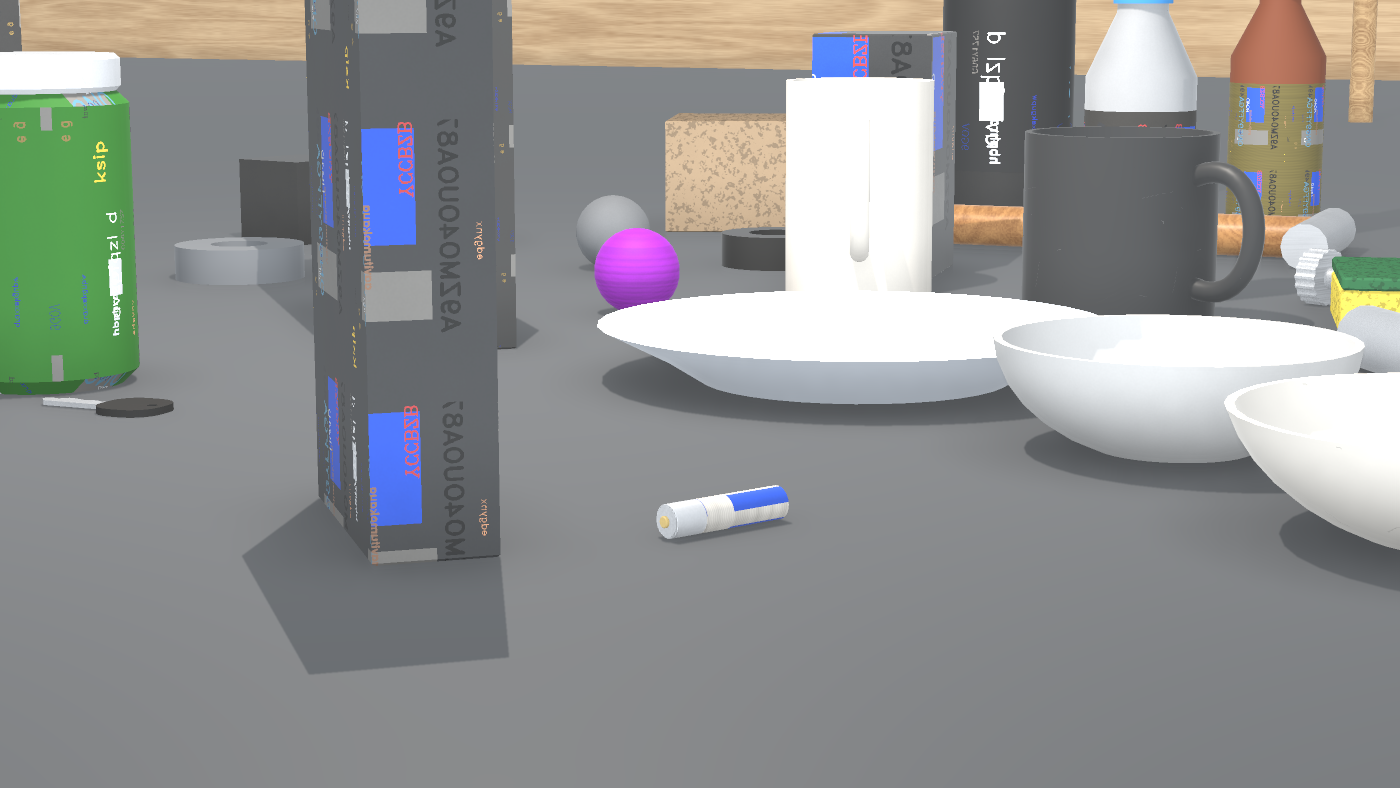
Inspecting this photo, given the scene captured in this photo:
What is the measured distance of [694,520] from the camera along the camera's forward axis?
0.721 meters

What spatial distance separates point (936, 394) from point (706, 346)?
0.135 meters

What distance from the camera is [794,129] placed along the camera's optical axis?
50.11 inches

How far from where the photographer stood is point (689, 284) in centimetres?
133.4

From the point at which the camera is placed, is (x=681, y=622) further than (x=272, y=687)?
Yes

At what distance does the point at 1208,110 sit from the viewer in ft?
10.311

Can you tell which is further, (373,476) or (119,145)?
(119,145)

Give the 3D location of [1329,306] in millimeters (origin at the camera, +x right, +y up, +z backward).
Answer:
(321, 45, -1239)

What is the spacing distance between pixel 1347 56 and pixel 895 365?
342.5cm

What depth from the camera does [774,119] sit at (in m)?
1.617

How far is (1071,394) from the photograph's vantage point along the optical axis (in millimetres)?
816

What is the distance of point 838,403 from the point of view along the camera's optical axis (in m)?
0.953

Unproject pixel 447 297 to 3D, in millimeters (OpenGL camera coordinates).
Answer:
(-71, 27, -683)

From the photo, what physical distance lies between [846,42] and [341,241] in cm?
66.8

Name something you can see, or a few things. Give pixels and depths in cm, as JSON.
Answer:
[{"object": "box", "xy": [725, 171], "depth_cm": 160.6}, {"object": "mug", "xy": [1132, 220], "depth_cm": 111.2}]

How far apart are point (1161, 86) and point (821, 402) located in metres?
0.358

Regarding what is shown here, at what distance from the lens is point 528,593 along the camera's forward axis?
2.159 ft
